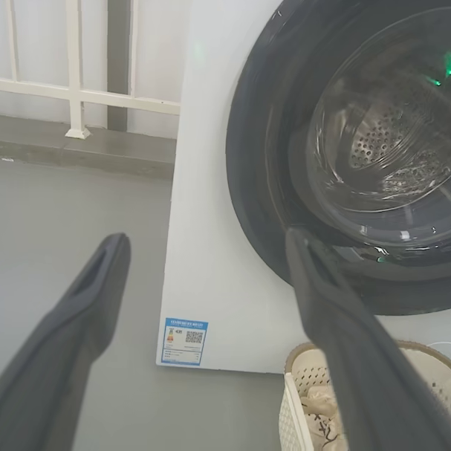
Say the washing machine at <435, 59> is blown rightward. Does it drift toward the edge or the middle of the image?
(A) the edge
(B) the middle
A
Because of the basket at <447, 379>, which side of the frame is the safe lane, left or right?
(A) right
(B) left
B
